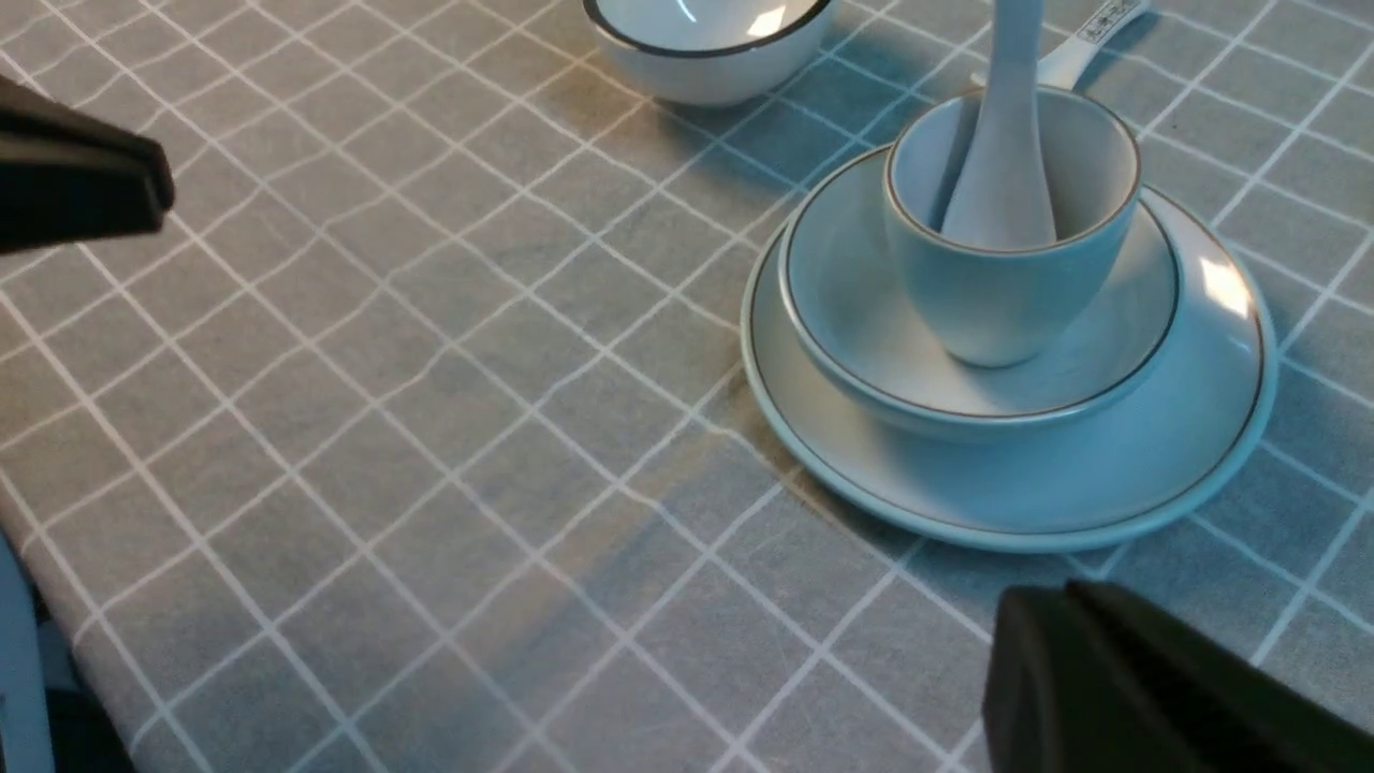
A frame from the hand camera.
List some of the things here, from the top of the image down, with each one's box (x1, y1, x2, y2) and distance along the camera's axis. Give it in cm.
1. light blue cup: [885, 86, 1142, 367]; 29.6 cm
2. white bowl: [777, 146, 1182, 443]; 36.0 cm
3. light blue plate: [742, 190, 1277, 553]; 31.6 cm

